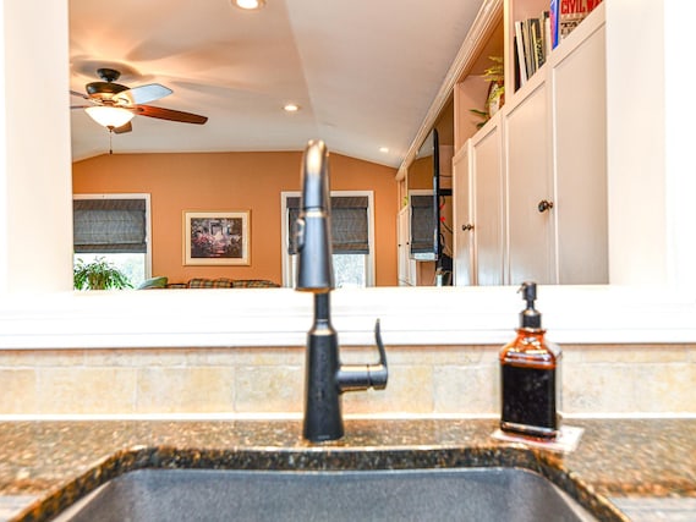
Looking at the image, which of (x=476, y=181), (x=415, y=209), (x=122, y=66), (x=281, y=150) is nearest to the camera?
(x=476, y=181)

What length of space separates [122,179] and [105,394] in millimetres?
6606

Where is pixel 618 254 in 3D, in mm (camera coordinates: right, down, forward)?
(441, -10, 775)

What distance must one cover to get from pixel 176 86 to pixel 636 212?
412 cm

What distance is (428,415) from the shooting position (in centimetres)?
69

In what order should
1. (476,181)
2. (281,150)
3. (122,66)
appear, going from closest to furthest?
1. (476,181)
2. (122,66)
3. (281,150)

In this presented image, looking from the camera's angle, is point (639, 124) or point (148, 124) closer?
point (639, 124)

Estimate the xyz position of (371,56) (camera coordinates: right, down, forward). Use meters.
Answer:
(0.15, -1.35, 3.14)

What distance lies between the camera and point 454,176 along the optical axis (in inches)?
105

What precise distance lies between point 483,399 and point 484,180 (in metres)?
1.39

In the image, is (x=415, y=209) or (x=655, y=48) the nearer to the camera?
(x=655, y=48)

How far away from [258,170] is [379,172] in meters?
1.67

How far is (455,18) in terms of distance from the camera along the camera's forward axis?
96.7 inches

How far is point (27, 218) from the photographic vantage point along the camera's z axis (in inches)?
28.7

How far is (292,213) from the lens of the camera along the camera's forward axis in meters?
6.48

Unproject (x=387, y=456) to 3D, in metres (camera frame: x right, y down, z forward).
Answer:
(0.05, 0.24, 0.58)

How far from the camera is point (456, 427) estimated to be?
2.14ft

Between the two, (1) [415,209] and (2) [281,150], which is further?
(2) [281,150]

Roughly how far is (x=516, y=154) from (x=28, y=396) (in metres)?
1.39

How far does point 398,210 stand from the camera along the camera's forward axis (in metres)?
6.58

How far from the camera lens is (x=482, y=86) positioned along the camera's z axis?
2778 millimetres

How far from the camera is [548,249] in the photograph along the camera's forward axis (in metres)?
1.23

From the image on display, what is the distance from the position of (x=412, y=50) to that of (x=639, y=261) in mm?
2546
